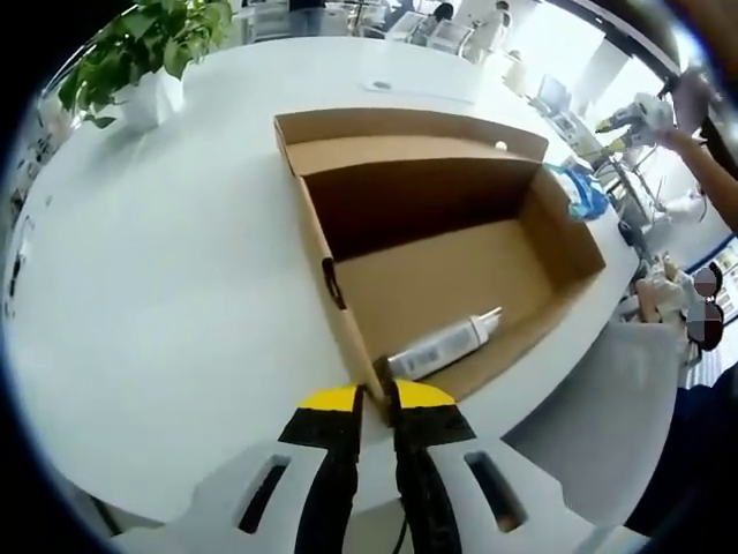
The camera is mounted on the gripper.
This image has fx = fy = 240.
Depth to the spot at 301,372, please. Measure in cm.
~18 cm.
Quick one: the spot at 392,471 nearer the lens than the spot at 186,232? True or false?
True.
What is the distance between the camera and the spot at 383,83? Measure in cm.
~41 cm.
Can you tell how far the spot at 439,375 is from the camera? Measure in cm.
~17 cm.
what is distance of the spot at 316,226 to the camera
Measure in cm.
~13 cm.
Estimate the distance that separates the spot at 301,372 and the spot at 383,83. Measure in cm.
~55 cm.
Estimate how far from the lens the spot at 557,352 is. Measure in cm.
~23 cm.
